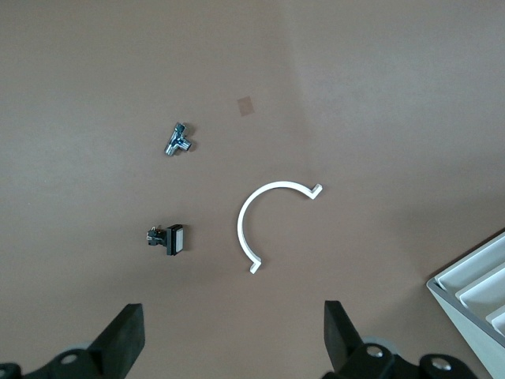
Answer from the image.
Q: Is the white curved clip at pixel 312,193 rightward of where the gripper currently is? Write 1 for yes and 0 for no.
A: 1
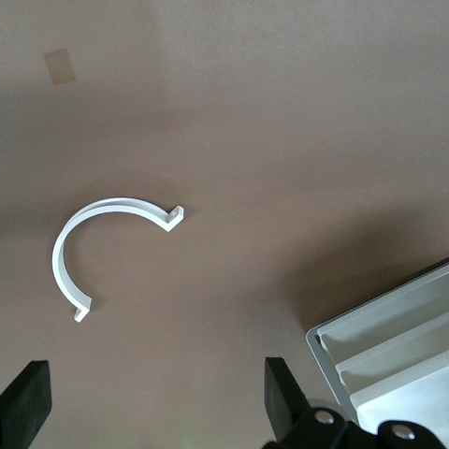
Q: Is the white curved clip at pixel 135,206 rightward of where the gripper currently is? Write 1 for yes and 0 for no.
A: 0
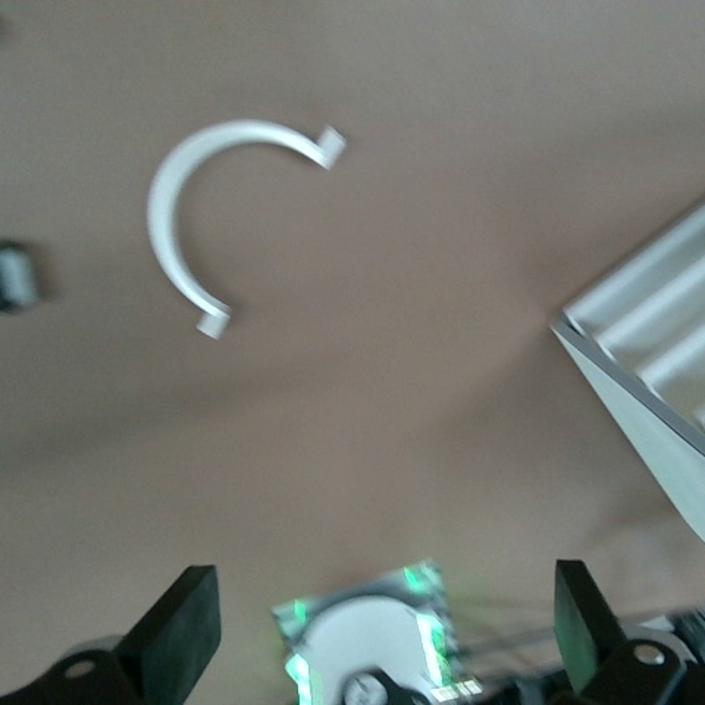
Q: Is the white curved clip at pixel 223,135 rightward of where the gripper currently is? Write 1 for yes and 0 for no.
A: 0
